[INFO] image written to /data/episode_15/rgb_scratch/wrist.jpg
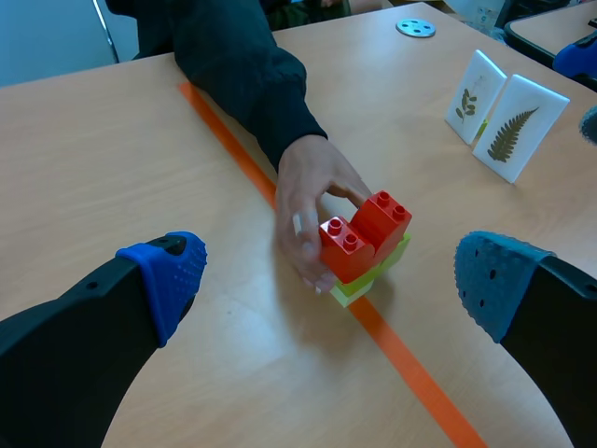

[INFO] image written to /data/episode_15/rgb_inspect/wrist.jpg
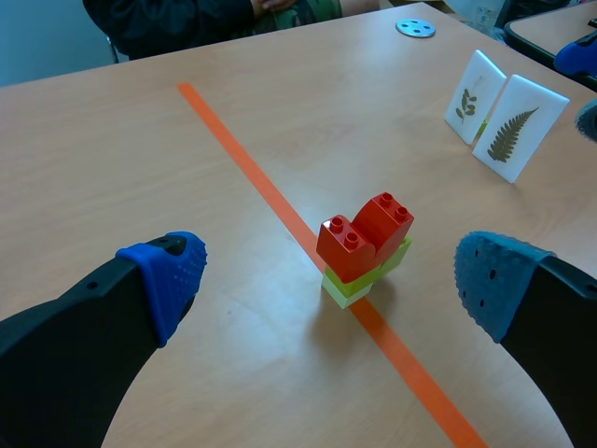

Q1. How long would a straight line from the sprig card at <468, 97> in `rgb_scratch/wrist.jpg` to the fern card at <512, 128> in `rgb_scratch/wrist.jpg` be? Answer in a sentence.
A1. Between the sprig card at <468, 97> in `rgb_scratch/wrist.jpg` and the fern card at <512, 128> in `rgb_scratch/wrist.jpg`, the distance is 3 inches.

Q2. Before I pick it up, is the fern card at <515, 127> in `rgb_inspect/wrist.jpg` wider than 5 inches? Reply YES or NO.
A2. NO

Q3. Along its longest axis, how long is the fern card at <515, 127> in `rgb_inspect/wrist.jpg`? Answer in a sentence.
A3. The estimate for the length of the fern card at <515, 127> in `rgb_inspect/wrist.jpg` is 4 inches.

